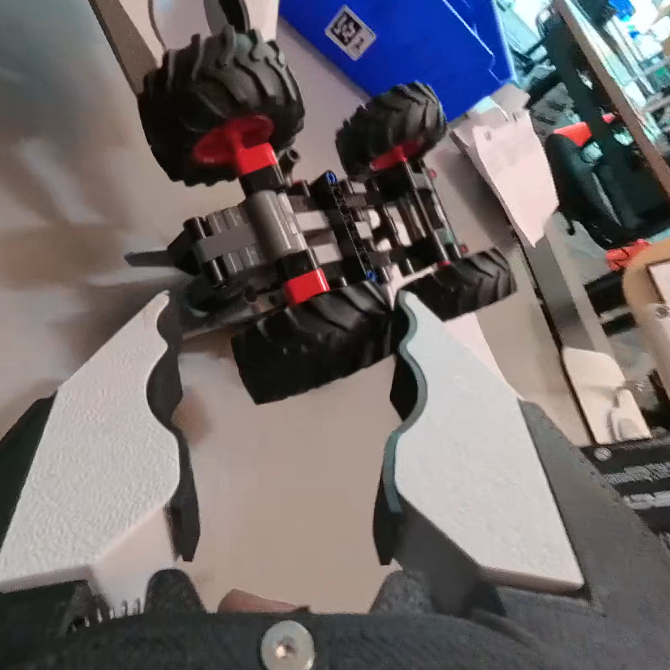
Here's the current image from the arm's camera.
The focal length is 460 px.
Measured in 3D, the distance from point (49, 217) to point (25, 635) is 195 millimetres.
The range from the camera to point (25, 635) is 50 millimetres.
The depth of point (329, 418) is 265 millimetres.
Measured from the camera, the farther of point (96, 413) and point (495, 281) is point (495, 281).
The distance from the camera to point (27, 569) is 57 millimetres.
